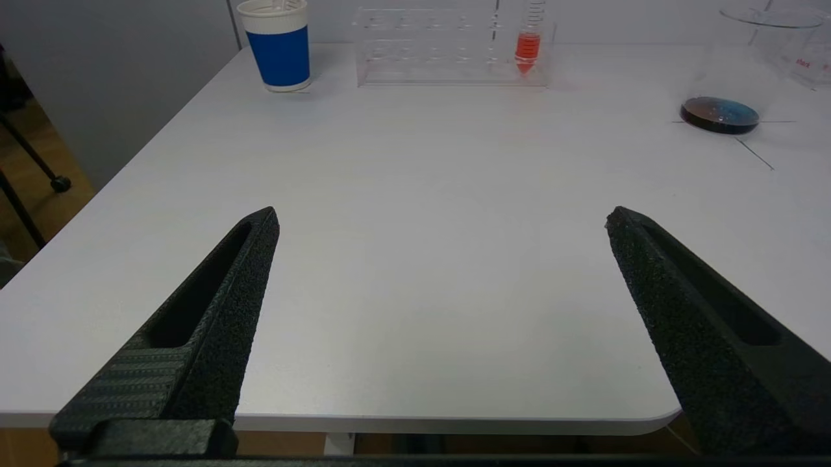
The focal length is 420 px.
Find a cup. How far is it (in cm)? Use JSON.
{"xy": [280, 45], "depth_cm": 47.4}
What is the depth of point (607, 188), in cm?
35.6
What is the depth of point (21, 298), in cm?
27.0
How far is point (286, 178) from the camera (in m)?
0.37
